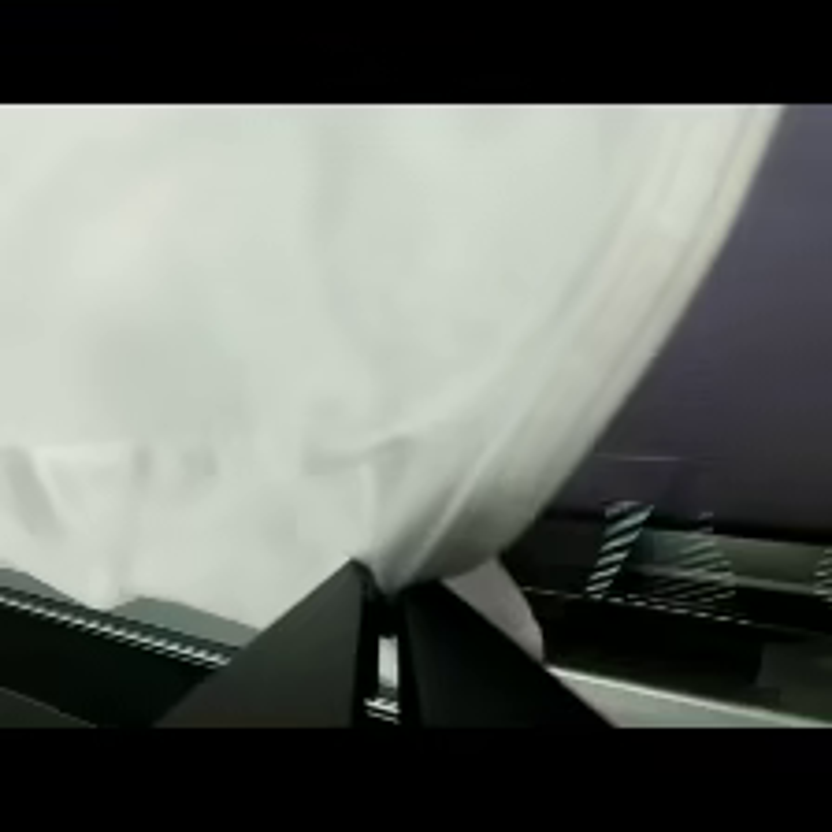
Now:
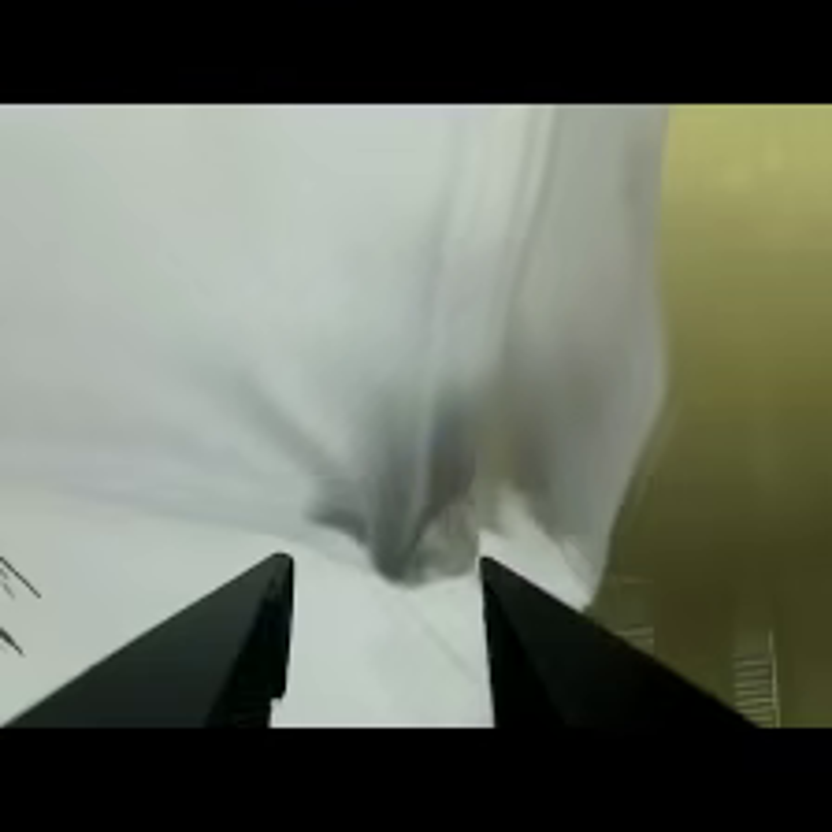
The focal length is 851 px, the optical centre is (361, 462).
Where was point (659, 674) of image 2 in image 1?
on the gripper
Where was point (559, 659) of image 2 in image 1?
on the gripper
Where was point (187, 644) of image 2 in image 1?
on the gripper
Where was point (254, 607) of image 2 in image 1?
on the gripper
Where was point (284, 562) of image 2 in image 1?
on the gripper
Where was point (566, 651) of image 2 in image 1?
on the gripper
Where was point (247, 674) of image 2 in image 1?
on the gripper
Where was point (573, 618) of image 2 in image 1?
on the gripper
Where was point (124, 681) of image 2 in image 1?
on the gripper
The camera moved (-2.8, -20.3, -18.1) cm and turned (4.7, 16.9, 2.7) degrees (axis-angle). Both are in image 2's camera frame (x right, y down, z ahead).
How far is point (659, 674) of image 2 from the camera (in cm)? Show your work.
Same point in image 1: it moves with the camera, so can't triangulate
Estimated depth ~ 11.3 cm
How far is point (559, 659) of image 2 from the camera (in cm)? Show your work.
Same point in image 1: it moves with the camera, so can't triangulate
Estimated depth ~ 11.8 cm
